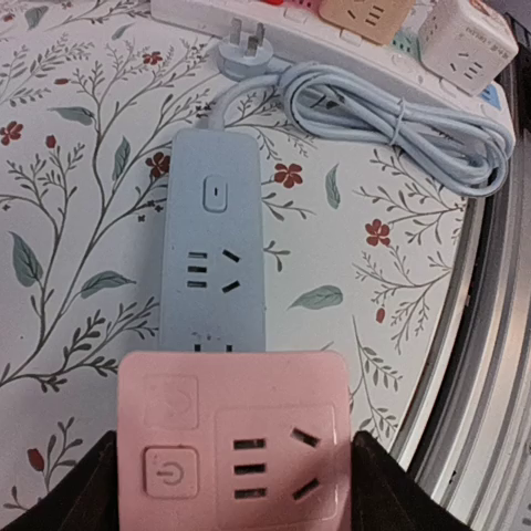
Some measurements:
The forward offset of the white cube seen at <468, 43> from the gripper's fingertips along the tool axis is 7.0 in.
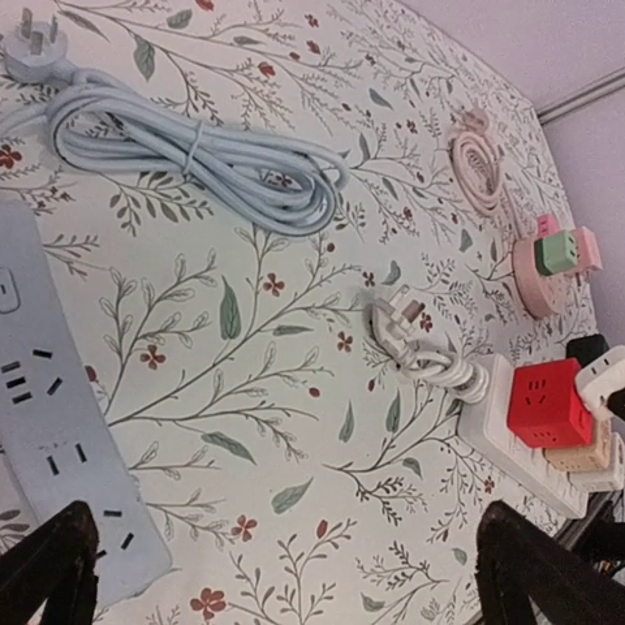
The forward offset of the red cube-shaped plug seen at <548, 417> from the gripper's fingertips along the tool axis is 7.0 in.
